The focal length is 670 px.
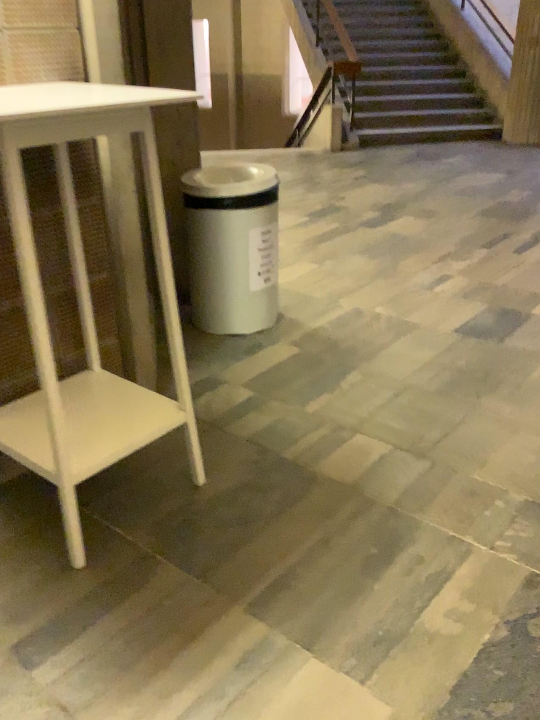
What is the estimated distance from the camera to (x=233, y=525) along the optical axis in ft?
6.54

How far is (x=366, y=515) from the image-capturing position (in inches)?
79.7

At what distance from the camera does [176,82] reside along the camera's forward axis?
3.20 meters

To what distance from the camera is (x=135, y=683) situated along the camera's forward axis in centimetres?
150

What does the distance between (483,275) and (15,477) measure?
2853 millimetres

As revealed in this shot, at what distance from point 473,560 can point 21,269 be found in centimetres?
139

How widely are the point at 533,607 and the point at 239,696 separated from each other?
77 centimetres

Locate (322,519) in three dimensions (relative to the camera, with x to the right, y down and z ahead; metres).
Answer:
(0.16, 0.48, 2.01)

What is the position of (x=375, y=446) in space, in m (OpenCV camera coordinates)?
(0.37, 0.30, 2.36)

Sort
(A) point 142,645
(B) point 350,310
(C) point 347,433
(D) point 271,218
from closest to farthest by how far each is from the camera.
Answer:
(A) point 142,645 < (C) point 347,433 < (D) point 271,218 < (B) point 350,310

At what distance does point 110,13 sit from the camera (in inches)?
80.5

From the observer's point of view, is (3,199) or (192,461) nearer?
(3,199)

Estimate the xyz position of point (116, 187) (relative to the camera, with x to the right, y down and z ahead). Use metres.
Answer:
(-0.51, -0.57, 2.23)

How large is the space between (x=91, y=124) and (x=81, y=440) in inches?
33.0

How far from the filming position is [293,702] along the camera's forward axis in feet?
4.78

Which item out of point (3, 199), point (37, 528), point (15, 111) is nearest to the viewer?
point (15, 111)

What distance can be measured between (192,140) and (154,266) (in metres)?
1.37

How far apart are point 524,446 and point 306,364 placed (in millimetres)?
988

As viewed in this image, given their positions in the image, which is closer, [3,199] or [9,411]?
[3,199]

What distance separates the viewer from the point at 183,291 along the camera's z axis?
354 cm

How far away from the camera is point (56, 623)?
1.66 m

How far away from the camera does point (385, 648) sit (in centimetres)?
158

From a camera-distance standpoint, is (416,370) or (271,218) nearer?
(416,370)
